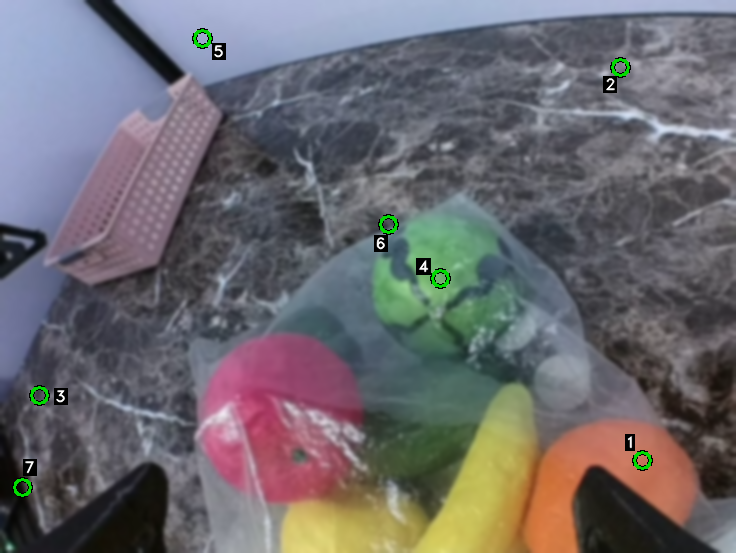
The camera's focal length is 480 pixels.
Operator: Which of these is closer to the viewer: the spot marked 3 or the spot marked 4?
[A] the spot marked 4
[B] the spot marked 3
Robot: [A] the spot marked 4
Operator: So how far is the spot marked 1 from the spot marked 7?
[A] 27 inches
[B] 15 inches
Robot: [A] 27 inches
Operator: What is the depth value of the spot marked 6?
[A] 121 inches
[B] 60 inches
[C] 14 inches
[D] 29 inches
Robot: [C] 14 inches
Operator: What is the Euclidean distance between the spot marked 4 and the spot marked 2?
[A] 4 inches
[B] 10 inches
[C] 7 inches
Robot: [B] 10 inches
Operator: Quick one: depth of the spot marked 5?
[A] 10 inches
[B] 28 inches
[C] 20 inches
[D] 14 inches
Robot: [B] 28 inches
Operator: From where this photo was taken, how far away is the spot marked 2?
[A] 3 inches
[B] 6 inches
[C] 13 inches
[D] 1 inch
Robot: [C] 13 inches
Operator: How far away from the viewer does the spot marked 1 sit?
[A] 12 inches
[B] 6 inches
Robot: [B] 6 inches
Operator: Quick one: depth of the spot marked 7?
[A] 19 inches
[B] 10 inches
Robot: [A] 19 inches
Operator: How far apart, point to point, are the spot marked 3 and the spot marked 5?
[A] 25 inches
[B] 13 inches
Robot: [A] 25 inches
